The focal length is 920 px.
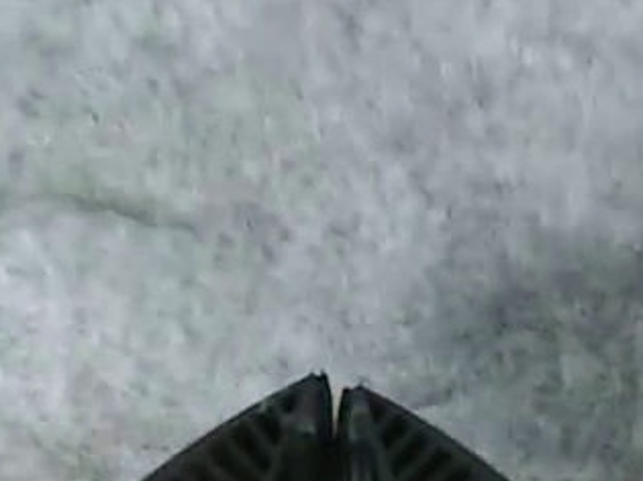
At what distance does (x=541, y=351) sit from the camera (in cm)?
14.9

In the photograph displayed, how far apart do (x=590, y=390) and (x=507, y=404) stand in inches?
0.54

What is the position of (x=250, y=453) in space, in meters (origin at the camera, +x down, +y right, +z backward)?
(0.026, -0.009, -0.115)

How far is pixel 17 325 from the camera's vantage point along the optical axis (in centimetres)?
16.8

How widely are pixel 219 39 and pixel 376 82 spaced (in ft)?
0.096

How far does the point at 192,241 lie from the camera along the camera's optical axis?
164 millimetres

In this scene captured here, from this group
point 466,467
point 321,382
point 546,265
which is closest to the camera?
point 466,467

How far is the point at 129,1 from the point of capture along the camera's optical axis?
0.170 meters

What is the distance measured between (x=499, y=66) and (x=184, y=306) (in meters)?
0.068

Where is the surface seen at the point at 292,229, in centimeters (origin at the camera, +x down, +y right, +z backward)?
(-0.2, -0.5, -16.0)

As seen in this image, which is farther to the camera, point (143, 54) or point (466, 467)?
point (143, 54)

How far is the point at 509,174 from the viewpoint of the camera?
154mm

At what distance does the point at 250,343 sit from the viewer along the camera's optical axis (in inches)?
6.28

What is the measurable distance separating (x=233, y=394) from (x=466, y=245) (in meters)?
0.047

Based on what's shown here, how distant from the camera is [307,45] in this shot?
0.164 meters

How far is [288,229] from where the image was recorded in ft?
0.527

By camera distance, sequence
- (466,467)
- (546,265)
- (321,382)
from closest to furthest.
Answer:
(466,467) → (321,382) → (546,265)

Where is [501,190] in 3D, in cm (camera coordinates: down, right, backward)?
(-0.9, 3.0, -15.4)

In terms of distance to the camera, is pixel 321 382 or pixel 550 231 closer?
pixel 321 382

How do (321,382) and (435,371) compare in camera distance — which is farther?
(435,371)

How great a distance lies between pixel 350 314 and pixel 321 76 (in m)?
0.042

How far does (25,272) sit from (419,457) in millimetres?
88

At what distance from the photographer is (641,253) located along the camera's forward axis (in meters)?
0.148
